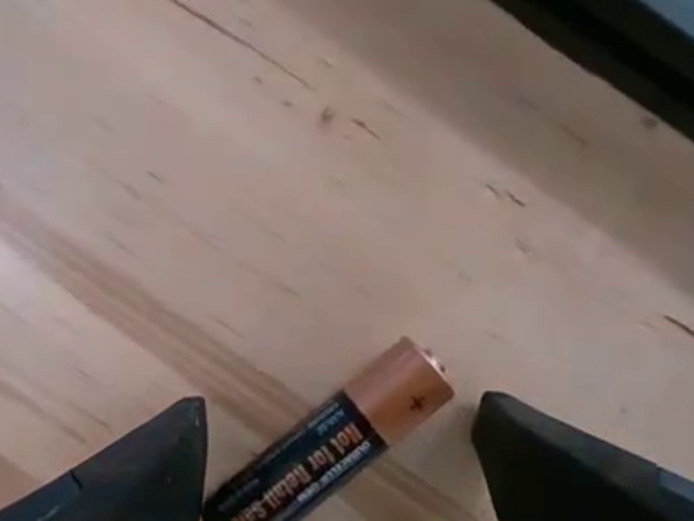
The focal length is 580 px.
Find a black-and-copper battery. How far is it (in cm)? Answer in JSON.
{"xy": [325, 452], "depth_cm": 10.4}
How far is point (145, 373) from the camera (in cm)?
10.7
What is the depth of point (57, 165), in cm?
10.7
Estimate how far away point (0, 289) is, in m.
0.107
